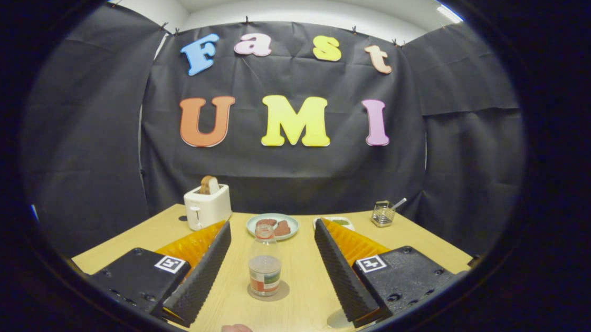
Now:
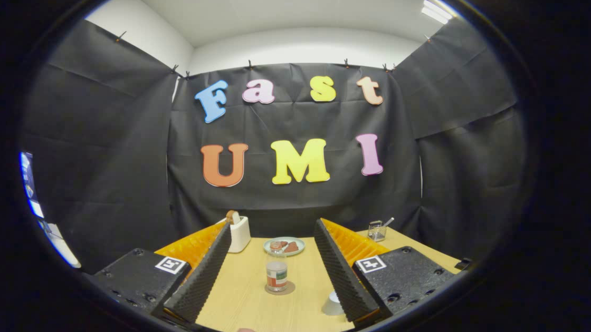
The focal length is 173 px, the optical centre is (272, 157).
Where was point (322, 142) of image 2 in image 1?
[323, 102]
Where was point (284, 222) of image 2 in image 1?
[272, 194]
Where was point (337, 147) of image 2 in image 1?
[340, 110]
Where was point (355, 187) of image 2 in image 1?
[358, 158]
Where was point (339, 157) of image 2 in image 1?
[341, 121]
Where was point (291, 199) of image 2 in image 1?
[283, 166]
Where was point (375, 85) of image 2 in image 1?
[384, 55]
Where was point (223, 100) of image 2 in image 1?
[212, 52]
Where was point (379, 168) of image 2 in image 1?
[385, 140]
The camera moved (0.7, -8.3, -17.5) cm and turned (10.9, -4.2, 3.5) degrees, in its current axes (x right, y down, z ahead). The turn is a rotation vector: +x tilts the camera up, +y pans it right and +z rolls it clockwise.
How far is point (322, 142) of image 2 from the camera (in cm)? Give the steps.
In image 1: (323, 102)
Lens distortion: too large to triangulate
Estimated depth ≈ 107.0 cm
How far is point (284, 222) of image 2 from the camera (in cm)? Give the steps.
In image 1: (272, 194)
Lens distortion: too large to triangulate
Estimated depth ≈ 92.9 cm
